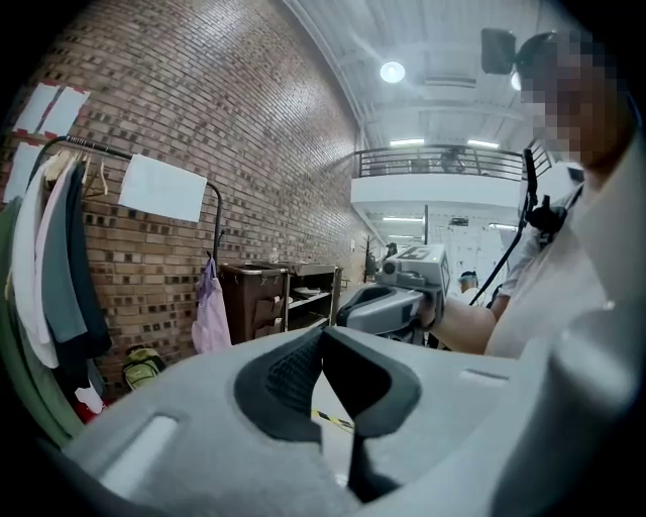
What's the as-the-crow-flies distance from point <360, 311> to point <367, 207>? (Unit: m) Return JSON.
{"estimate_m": 3.83}
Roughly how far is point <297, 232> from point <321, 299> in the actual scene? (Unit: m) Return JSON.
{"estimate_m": 0.83}
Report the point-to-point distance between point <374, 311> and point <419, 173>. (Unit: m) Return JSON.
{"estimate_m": 3.94}
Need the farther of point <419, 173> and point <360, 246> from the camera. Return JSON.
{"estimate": "point <360, 246>"}
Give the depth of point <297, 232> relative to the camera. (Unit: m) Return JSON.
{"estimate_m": 1.80}
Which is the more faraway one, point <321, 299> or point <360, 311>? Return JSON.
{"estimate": "point <321, 299>"}
